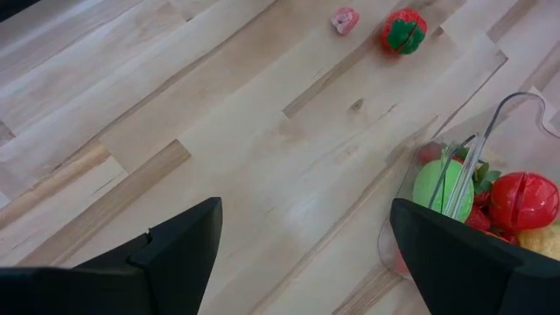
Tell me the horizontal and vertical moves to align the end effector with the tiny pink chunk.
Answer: In its own frame, the gripper should go toward the tiny pink chunk by 5.5 cm right and 9.5 cm up.
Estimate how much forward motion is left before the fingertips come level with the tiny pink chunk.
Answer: Projected onto the approach axis, the distance from the fingertips to the tiny pink chunk comes to 23.4 cm.
